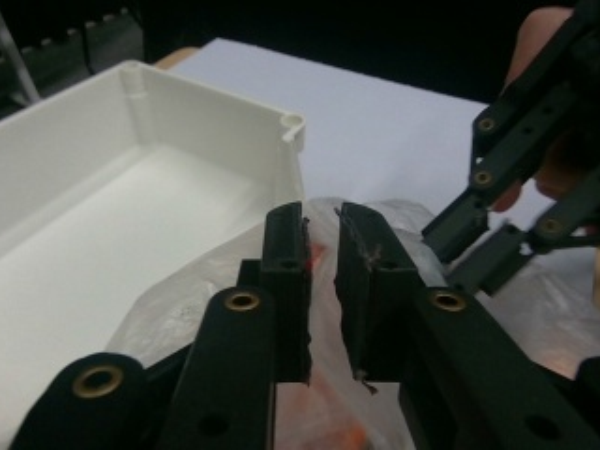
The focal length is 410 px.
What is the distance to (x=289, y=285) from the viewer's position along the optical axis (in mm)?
79

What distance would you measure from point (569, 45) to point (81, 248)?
1.067 feet

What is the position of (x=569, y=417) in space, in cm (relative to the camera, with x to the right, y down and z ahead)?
(3.3, 2.4, 5.2)

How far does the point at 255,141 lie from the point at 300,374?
0.276 m

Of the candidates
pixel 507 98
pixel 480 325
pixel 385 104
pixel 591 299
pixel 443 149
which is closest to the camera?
pixel 480 325

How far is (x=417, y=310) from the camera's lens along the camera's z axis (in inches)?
2.90

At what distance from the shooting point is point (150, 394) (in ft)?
0.199

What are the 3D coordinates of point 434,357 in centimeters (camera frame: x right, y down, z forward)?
(2.1, 2.1, 6.6)

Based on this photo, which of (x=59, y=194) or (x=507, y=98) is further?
(x=59, y=194)

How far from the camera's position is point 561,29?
15.8cm

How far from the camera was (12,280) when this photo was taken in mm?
289

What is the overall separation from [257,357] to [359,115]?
1.413ft

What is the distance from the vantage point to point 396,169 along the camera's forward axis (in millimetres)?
395

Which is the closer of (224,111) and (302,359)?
(302,359)

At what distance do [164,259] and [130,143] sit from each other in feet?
0.492

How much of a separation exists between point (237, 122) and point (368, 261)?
0.279 metres

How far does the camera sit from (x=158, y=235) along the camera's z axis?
1.066 feet

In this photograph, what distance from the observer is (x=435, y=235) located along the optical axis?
15.3cm

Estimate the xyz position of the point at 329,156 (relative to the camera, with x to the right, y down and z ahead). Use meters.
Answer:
(0.028, -0.068, 0.407)

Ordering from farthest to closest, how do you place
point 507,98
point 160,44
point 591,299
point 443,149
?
point 160,44 > point 443,149 > point 591,299 > point 507,98

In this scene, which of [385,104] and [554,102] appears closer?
[554,102]

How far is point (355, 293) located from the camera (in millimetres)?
88
